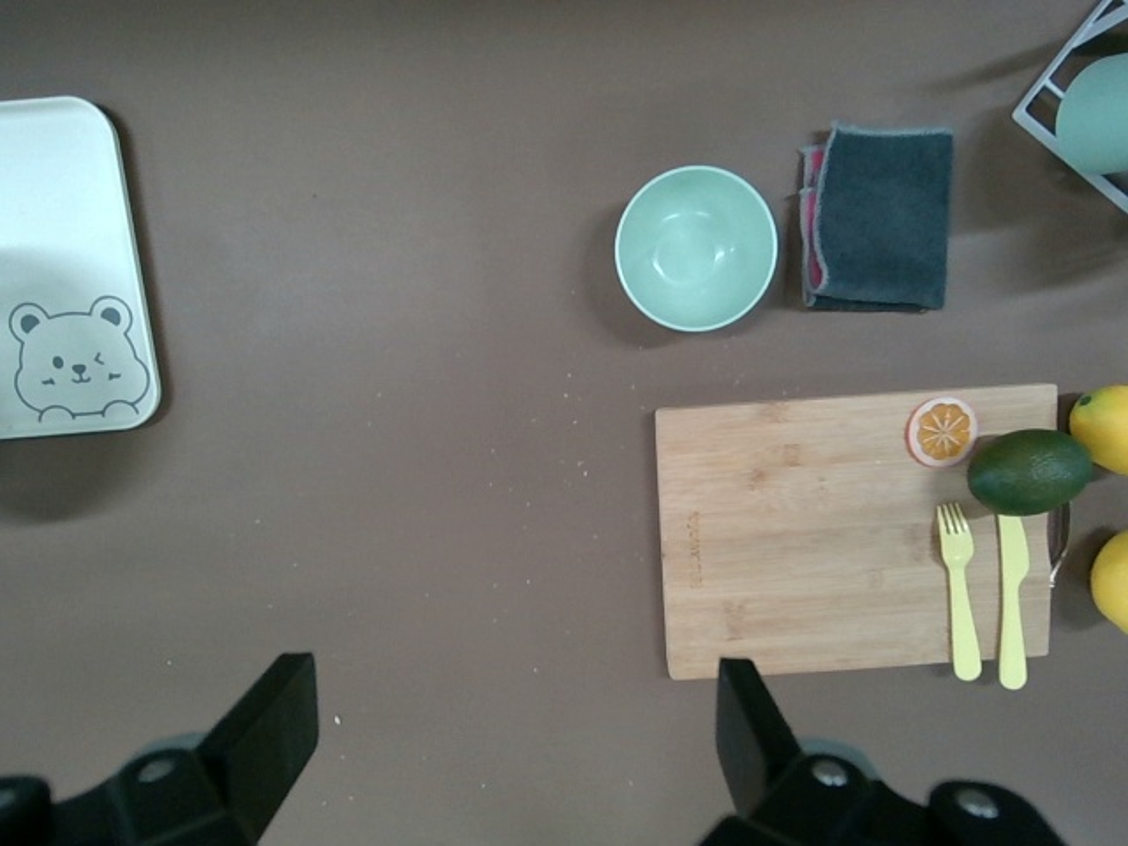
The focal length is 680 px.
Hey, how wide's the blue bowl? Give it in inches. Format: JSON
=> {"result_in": 4.7}
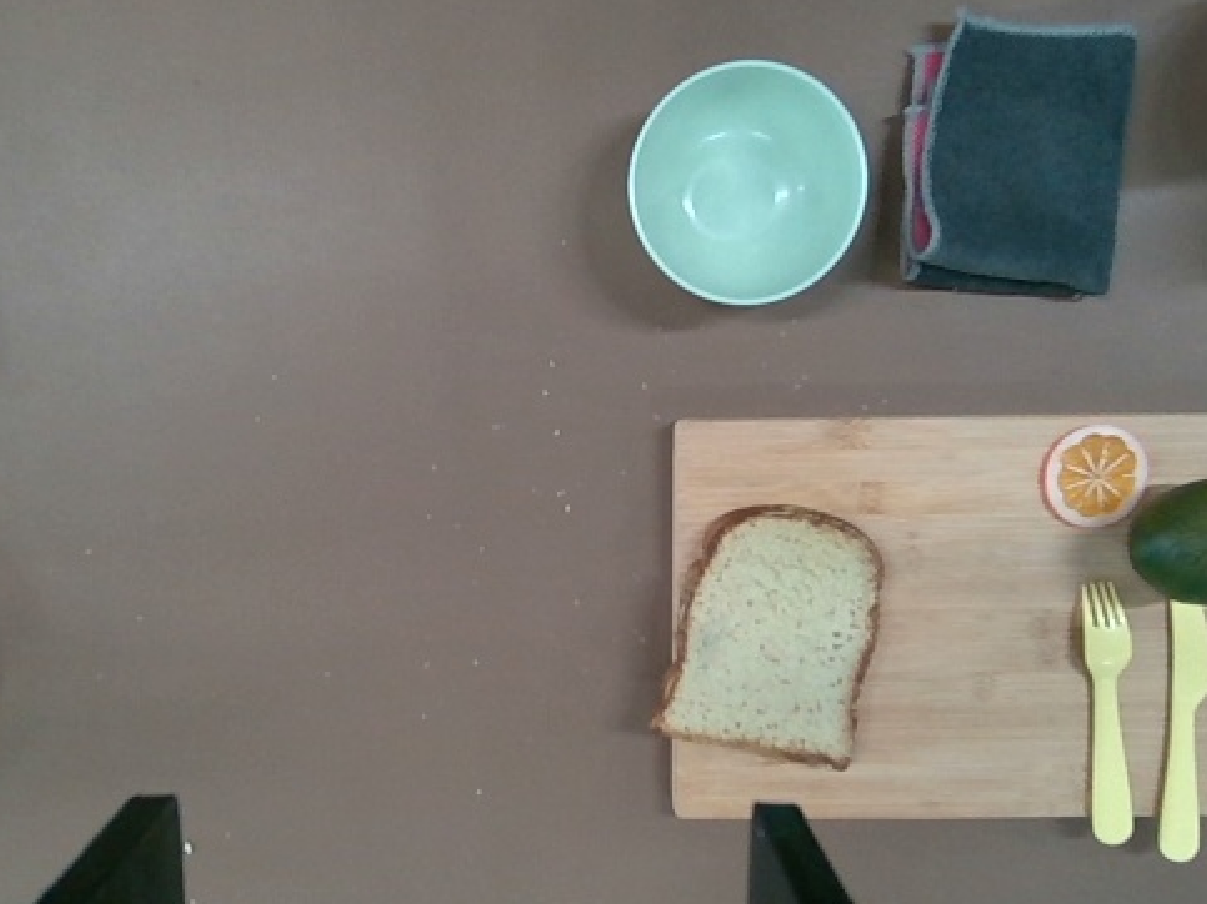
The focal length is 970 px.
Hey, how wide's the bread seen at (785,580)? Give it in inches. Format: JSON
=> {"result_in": 4.3}
